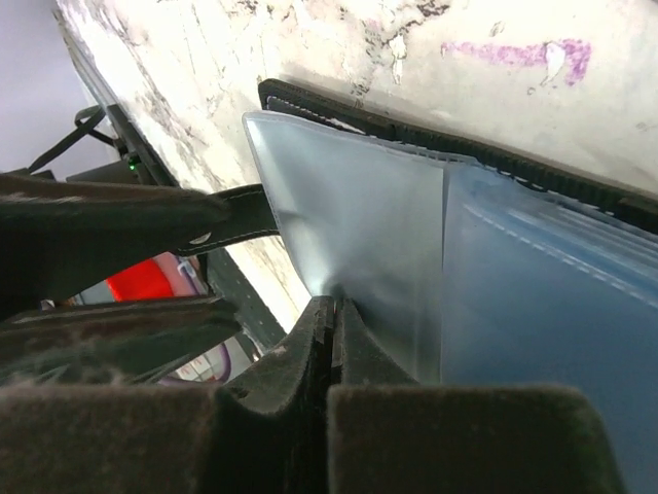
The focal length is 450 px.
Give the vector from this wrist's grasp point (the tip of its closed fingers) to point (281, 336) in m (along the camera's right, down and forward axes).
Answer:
(-0.031, 0.034, 0.120)

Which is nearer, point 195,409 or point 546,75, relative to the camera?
point 195,409

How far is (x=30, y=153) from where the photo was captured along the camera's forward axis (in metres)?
0.603

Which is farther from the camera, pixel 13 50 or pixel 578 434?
pixel 13 50

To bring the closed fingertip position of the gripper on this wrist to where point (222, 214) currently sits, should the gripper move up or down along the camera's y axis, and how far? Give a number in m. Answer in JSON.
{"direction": "up", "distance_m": 0.028}

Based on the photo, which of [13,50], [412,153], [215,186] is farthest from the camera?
[13,50]

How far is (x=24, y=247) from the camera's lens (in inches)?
4.46

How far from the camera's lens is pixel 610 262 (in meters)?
0.056

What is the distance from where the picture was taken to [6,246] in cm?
11.2

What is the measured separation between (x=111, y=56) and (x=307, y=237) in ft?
0.983

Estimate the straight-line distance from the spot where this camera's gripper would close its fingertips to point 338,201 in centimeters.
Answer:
4.8

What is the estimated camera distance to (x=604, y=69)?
0.180 feet

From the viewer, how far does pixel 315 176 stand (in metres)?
0.116

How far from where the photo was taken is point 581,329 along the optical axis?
63 millimetres

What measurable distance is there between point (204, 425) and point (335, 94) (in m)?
0.093

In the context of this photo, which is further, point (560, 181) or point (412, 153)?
point (412, 153)

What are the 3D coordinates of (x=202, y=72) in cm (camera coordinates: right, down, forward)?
(-5.2, -7.2, 18.7)

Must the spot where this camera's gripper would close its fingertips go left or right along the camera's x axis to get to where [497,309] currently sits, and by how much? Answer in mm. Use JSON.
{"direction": "right", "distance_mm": 26}

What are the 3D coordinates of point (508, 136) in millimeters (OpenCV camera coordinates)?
(29, -18, 72)

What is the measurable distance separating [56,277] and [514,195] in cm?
12.4

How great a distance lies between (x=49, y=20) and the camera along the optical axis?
0.532 metres

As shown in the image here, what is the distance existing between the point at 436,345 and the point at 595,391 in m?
0.041

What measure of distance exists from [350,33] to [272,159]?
0.043 meters

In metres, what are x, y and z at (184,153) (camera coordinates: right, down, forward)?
(-0.087, -0.056, 0.275)

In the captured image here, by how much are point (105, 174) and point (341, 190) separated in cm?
32.3

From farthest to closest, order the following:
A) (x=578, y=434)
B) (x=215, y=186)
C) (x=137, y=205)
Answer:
(x=215, y=186), (x=137, y=205), (x=578, y=434)

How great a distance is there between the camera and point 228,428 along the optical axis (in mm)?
37
